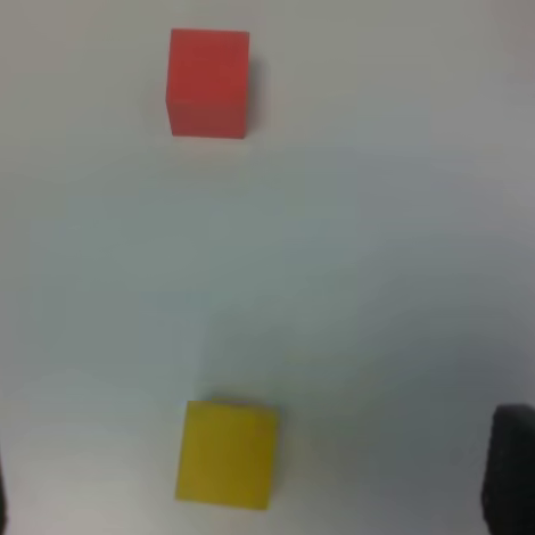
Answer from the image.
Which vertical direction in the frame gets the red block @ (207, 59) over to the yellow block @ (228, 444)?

Down

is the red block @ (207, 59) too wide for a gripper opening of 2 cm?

Yes

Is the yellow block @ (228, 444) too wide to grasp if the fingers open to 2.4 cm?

Yes

